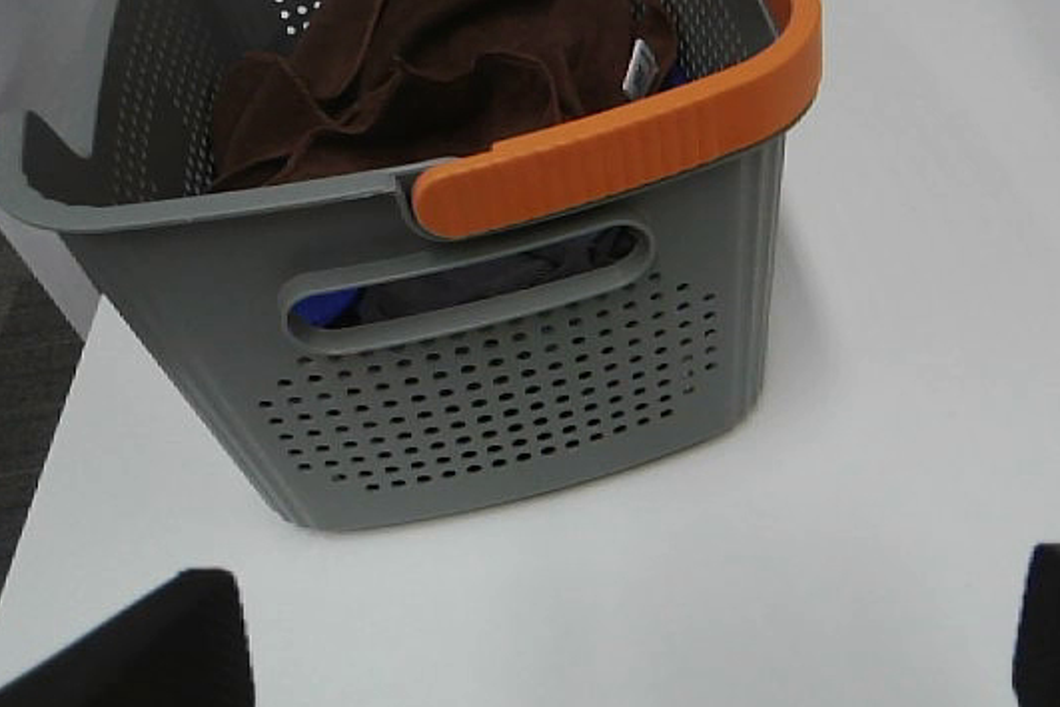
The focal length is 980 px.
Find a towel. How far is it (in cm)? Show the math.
Position in the image: (442, 50)
Edge pixels: (225, 75), (661, 8)
Size in the image = √((661 − 225)² + (75 − 8)²) = 441 px
Real size ≈ 23.2 cm
Distance = focal length × real size / size in the image = 980 × 23.2 / 441 = 51.6 cm
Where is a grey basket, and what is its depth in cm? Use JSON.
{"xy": [609, 142], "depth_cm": 28.4}
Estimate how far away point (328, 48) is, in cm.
55.3
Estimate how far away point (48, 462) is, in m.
0.474
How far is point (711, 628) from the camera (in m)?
0.387
